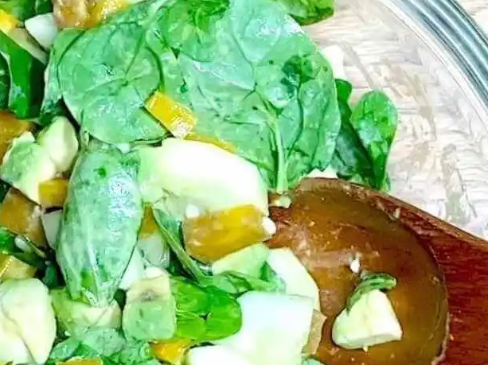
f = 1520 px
If you measured the yellow beet piece at (223, 232) with a tape, what would you get along its longest side?
A: 5 cm
B: 10 cm
C: 20 cm
D: 2 cm

D

